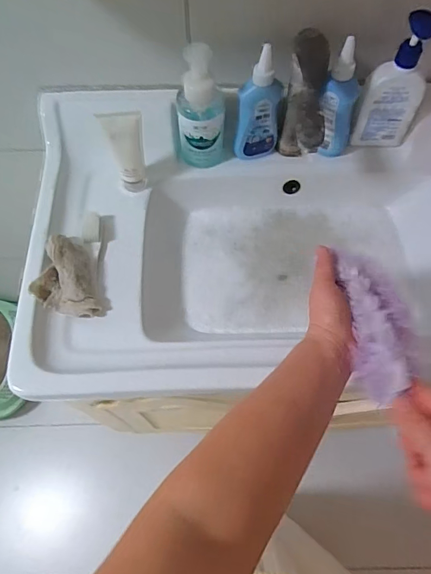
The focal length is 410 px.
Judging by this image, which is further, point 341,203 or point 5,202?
point 5,202

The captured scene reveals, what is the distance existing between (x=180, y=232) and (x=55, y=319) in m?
0.255

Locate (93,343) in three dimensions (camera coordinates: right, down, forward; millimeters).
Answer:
(-168, 77, 570)

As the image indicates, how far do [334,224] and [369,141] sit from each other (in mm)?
148

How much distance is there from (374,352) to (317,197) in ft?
1.391

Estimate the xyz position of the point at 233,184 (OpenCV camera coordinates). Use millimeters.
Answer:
(31, -174, 701)

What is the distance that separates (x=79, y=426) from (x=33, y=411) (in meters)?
0.159

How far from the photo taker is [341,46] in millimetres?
552

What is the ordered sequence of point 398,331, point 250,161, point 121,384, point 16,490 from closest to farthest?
1. point 398,331
2. point 121,384
3. point 250,161
4. point 16,490

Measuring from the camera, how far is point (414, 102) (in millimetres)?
611

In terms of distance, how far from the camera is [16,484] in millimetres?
1327

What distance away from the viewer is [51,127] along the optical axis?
0.645m

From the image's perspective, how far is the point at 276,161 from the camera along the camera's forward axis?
0.696m

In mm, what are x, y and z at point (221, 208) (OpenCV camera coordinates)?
(11, -135, 716)

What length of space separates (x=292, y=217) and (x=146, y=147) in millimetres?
290

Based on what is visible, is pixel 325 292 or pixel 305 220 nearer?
pixel 325 292

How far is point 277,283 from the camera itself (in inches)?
27.38

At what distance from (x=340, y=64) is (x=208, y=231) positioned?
1.038ft

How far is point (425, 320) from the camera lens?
66.4 centimetres

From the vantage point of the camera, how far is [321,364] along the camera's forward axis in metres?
0.368

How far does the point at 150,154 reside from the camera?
759 mm

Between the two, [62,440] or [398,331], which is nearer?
[398,331]

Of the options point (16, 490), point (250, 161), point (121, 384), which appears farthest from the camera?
point (16, 490)
